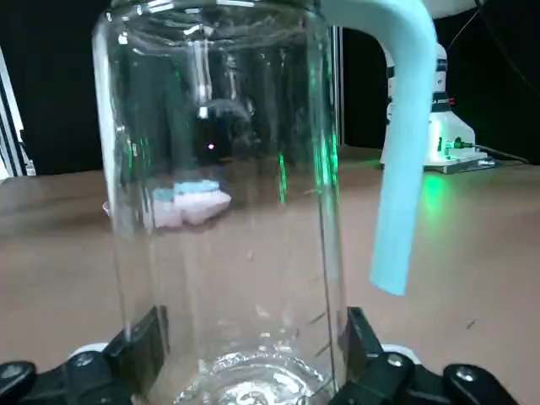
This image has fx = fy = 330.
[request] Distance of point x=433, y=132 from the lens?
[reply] 63.0 centimeters
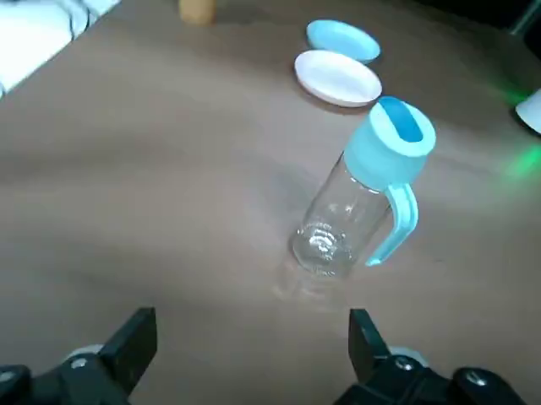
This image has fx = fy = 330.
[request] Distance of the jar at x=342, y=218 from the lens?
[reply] 32.4 centimeters
